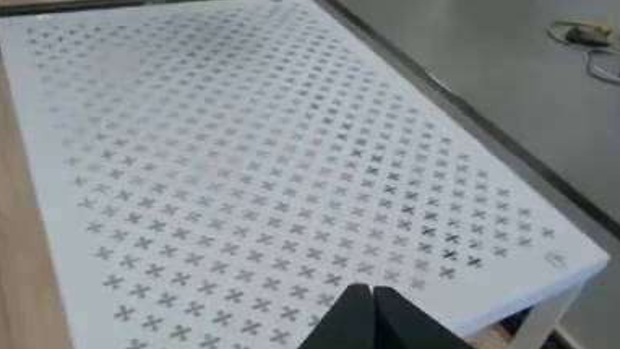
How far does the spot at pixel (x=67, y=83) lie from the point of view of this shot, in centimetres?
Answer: Roughly 30.5 centimetres from the viewpoint.
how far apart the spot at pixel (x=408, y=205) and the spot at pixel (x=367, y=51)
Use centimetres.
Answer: Around 16.1 centimetres, point to point.
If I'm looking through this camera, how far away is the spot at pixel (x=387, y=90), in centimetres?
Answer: Roughly 34.0 centimetres from the viewpoint.
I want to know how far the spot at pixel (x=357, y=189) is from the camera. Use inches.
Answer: Somewhere near 10.3 inches.
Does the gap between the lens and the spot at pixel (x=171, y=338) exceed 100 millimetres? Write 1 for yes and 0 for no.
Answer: 1
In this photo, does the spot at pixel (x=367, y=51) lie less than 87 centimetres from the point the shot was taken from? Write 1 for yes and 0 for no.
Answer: 1
